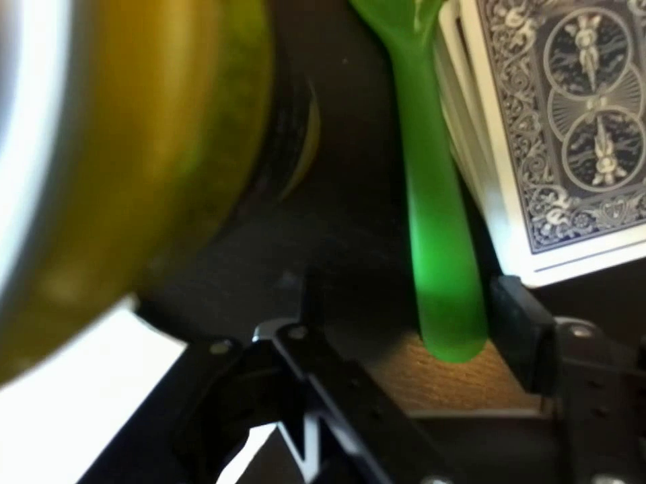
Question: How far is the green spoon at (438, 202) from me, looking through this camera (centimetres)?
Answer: 15.2

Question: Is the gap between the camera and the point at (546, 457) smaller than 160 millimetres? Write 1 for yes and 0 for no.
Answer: 1

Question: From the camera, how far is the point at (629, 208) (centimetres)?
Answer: 15.3

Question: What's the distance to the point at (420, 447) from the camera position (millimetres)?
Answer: 77

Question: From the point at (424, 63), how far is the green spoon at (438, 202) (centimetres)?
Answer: 4.2

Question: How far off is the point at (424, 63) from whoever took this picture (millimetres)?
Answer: 149

